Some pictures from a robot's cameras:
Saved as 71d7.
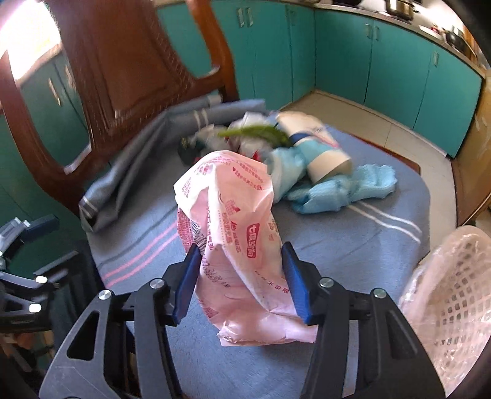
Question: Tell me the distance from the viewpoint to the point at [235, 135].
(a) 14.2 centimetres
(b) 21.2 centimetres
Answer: (b)

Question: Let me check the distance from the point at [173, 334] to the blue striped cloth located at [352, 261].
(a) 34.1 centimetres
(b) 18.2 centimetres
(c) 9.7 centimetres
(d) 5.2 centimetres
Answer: (b)

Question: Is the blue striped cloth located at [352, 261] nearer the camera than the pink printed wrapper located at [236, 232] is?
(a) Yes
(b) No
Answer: (b)

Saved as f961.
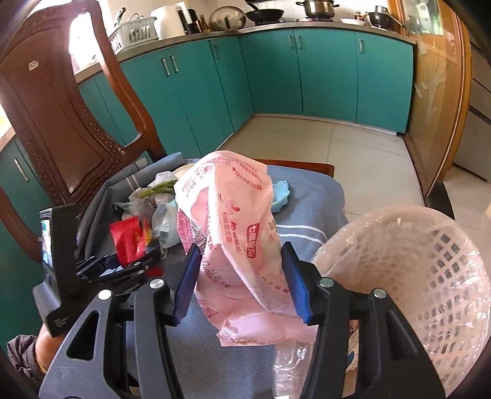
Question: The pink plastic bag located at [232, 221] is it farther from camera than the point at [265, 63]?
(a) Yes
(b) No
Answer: (b)

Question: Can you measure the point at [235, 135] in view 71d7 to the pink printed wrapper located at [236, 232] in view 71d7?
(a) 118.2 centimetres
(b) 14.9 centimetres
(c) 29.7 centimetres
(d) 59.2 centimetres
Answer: (b)

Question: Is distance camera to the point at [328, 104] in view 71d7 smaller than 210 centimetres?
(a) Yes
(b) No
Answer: (a)

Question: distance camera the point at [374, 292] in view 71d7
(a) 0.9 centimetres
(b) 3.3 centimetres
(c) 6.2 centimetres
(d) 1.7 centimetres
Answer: (c)

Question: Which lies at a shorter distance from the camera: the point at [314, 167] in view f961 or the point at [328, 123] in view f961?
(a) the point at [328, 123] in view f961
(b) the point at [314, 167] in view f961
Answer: (b)

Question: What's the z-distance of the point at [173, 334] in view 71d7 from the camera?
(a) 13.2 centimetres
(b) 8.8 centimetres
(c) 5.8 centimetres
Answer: (a)

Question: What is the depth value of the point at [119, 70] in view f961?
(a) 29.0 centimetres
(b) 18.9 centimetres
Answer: (a)

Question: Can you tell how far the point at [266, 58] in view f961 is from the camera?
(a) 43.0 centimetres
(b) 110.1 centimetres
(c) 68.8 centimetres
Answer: (b)

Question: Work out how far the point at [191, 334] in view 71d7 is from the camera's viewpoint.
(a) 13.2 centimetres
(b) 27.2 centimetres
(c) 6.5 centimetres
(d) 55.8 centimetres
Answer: (a)

